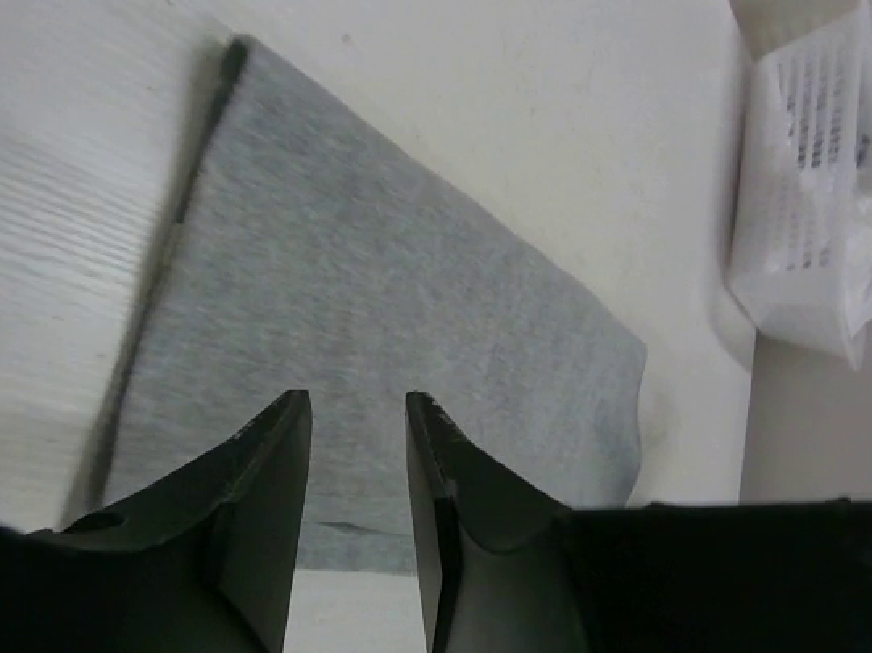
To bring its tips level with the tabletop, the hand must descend 8.1 centimeters.
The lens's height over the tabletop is 18.7 centimeters.
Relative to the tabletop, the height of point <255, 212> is 0.0 centimeters.
